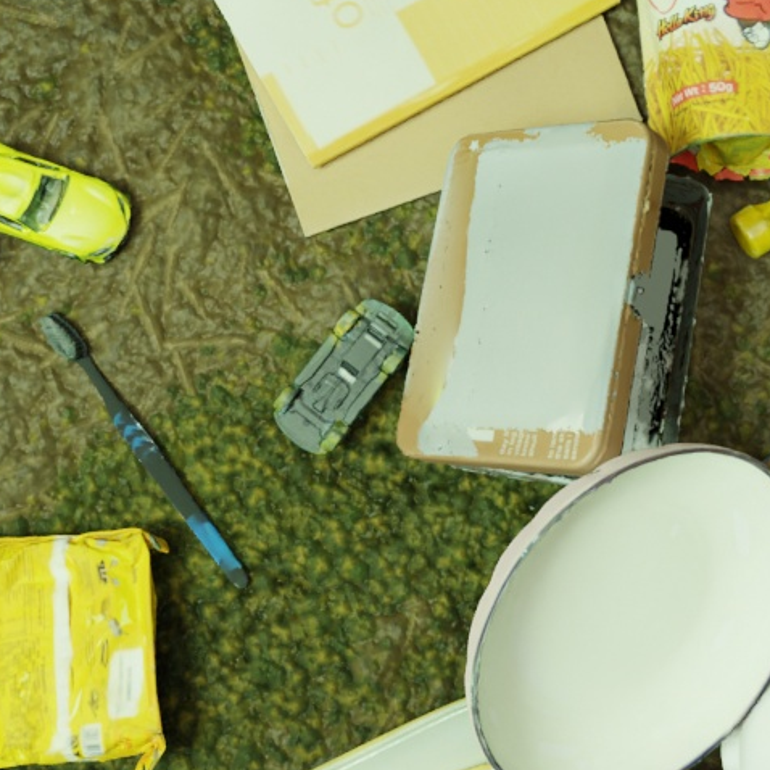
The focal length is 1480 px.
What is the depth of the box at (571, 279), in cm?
76.7
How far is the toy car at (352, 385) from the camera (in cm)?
81.9
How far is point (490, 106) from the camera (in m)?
0.859
